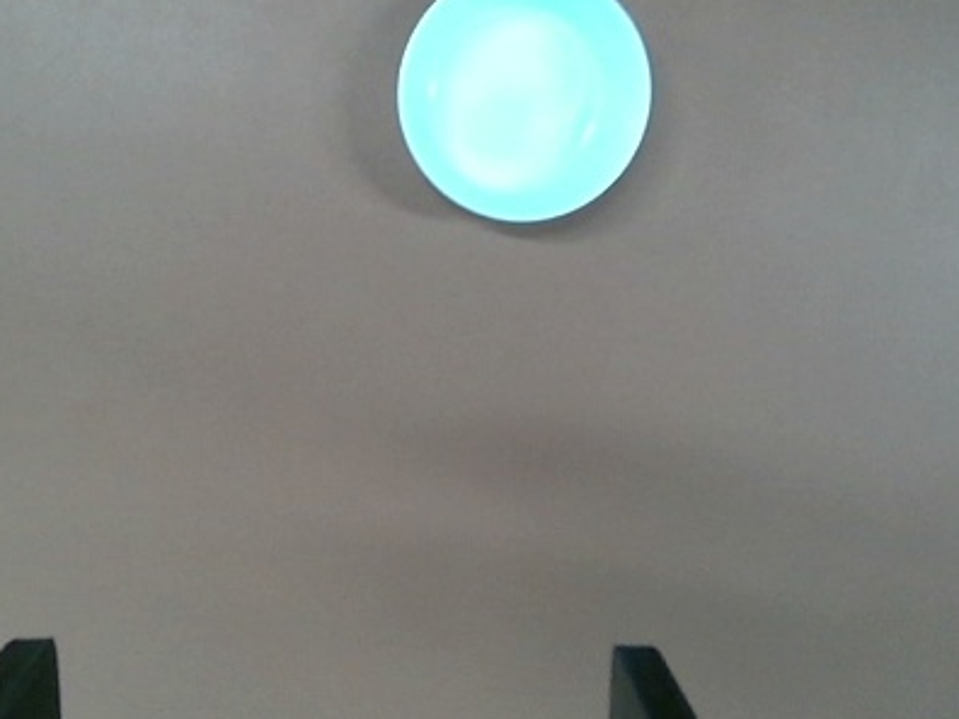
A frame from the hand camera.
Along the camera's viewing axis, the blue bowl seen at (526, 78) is 48.1 centimetres out.
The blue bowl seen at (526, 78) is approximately 12.3 centimetres in width.
